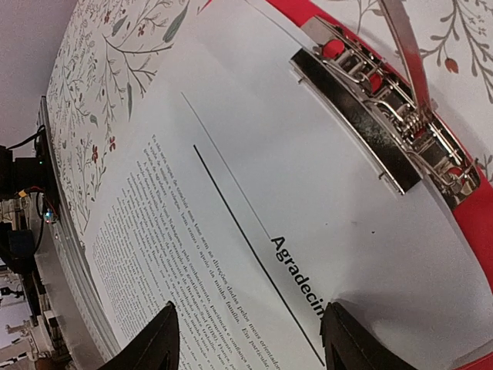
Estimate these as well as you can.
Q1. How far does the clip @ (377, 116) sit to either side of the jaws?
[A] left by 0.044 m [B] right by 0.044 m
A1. [B] right by 0.044 m

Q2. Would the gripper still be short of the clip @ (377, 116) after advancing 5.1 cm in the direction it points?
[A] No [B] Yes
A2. [A] No

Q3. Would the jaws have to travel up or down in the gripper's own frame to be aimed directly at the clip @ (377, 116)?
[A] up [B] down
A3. [A] up

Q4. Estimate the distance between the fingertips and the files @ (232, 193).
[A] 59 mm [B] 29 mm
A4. [A] 59 mm

